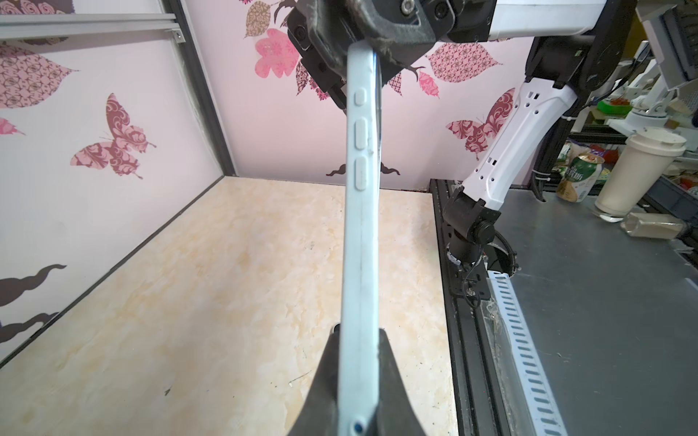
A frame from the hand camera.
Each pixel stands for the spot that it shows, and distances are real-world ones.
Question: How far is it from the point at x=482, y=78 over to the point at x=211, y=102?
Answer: They're about 81.0 cm apart.

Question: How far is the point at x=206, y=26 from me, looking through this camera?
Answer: It's about 67.7 cm away.

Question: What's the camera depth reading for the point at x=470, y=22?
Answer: Somewhere near 21.7 cm.

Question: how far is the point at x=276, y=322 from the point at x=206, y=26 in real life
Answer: It's about 75.7 cm.

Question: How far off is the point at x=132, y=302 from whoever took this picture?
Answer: Roughly 47.4 cm.

